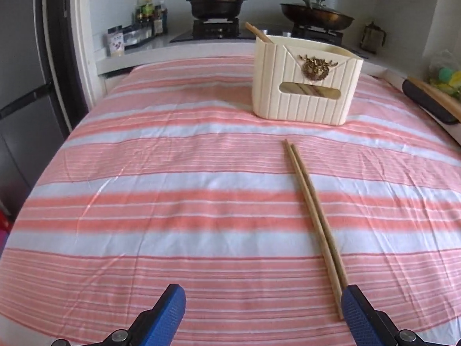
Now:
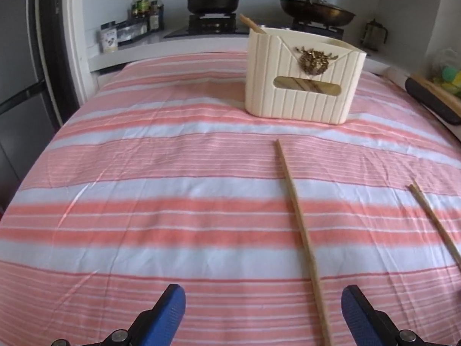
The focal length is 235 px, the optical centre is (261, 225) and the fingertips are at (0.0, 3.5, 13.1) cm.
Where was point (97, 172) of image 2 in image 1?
[118, 167]
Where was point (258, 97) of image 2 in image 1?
[265, 100]
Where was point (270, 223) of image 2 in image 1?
[280, 211]
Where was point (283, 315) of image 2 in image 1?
[295, 287]
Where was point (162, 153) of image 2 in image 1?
[179, 151]
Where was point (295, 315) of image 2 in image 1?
[306, 287]
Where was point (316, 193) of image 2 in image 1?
[319, 185]
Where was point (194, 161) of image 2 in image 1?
[210, 158]
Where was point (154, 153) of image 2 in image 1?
[171, 151]
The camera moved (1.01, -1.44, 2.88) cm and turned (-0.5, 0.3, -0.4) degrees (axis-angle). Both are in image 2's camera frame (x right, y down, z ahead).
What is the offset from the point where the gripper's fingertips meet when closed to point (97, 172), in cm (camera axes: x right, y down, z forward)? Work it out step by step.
In image 1: (118, 167)
Lens distortion: too large to triangulate
Depth ≈ 21.9 cm
Right of the camera ≈ -19.0 cm
Down from the camera ≈ -6.1 cm
Offset = (right, down, depth) - fingertips = (-19.0, -6.1, 21.9) - (0.0, 3.5, 13.1) = (-19.0, -9.6, 8.8) cm
Is that point where the fingertips would close? no
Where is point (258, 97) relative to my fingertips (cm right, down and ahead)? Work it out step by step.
In image 1: (265, 100)
Lens distortion: too large to triangulate
Depth ≈ 29.3 cm
Right of the camera ≈ -0.5 cm
Down from the camera ≈ -17.8 cm
Offset = (right, down, depth) - fingertips = (-0.5, -17.8, 29.3) - (0.0, 3.5, 13.1) = (-0.5, -21.3, 16.2) cm
Is that point where the fingertips would close? no
